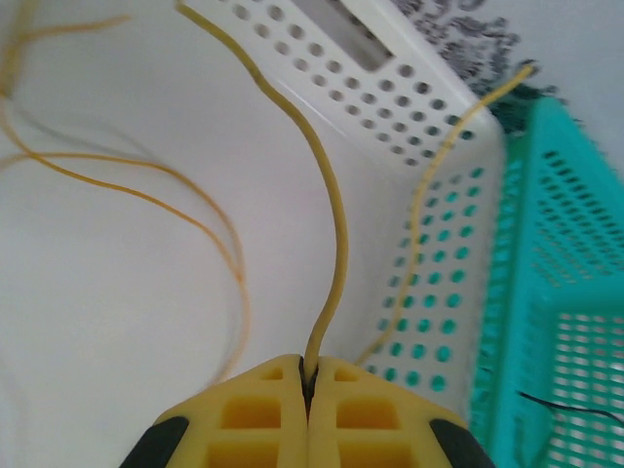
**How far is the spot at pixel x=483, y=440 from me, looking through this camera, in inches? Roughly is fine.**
6in

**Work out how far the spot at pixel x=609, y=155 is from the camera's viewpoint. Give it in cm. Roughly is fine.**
28cm

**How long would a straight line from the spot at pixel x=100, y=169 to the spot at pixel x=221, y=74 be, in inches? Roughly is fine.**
4in

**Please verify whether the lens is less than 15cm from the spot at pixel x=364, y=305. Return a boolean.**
false

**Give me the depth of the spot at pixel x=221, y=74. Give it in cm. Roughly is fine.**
23cm

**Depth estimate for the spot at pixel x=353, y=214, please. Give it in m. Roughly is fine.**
0.27m

